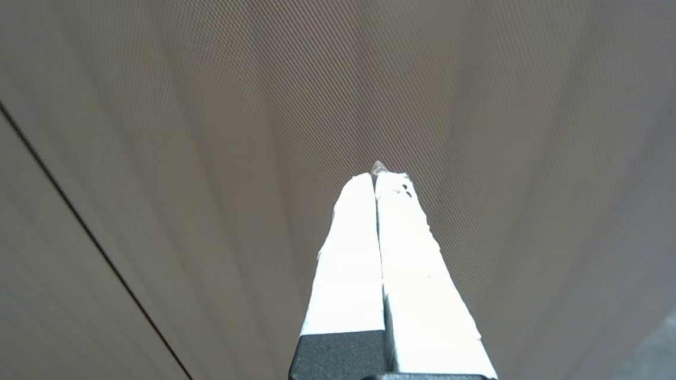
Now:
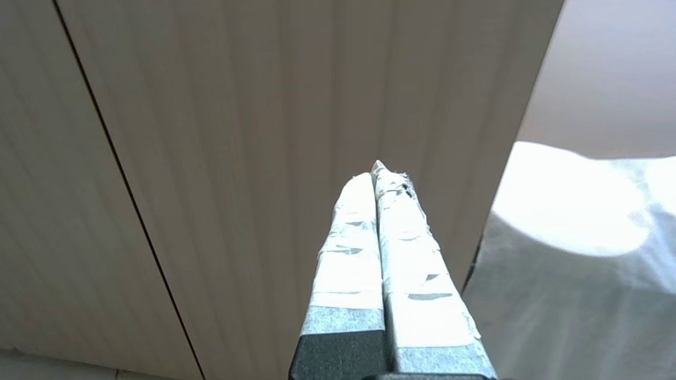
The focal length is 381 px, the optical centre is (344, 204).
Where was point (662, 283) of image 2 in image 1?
out of view
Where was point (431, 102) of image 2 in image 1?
[611, 146]
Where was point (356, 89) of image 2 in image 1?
[478, 132]
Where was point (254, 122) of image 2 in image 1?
[299, 188]
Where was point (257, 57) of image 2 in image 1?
[303, 89]
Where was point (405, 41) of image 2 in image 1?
[586, 45]
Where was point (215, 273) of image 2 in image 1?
[248, 361]
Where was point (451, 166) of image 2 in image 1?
[621, 235]
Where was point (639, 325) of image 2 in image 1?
out of view
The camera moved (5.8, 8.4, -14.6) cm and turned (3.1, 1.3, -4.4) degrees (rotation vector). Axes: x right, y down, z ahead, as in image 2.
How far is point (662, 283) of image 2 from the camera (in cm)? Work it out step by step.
In image 1: out of view, so can't triangulate
Estimated depth ≈ 46.4 cm
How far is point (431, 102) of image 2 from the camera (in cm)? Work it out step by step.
In image 1: (611, 146)
Lens distortion: small
With the camera's turn undone = (611, 146) rotated by (-3.1, -1.3, 4.4) degrees = (600, 187)
Parallax in x = 600 - 431 = 169 px
Pixels from centre = 600 - 344 = 256 px
Depth = (focal length × move right - pixels from centre × move ahead) / parallax = (381 × 5.8 - 256 × (-14.6)) / 169 = (2209.8 - (-3737.6)) / 169 = 5947.4 / 169 = 35.2 cm
